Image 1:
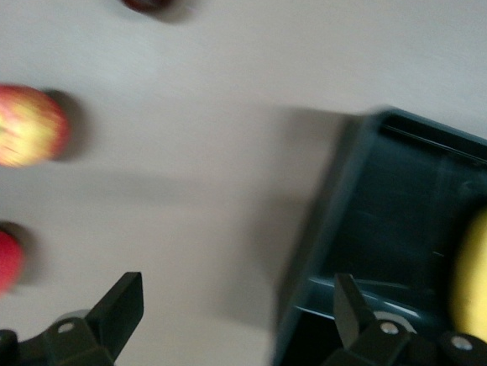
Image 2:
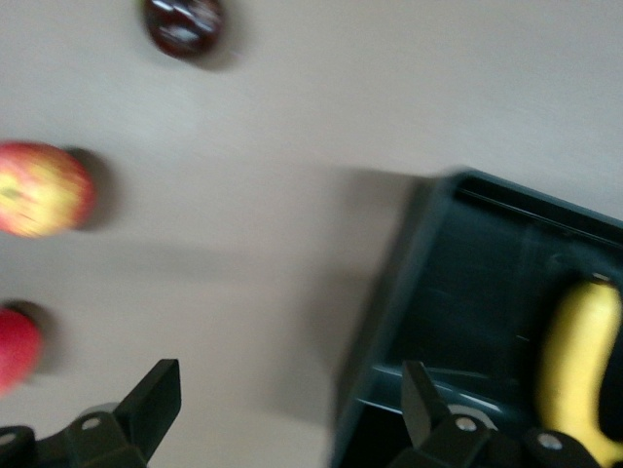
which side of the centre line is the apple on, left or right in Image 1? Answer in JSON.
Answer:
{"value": "left"}
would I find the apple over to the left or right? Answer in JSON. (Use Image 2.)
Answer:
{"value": "left"}
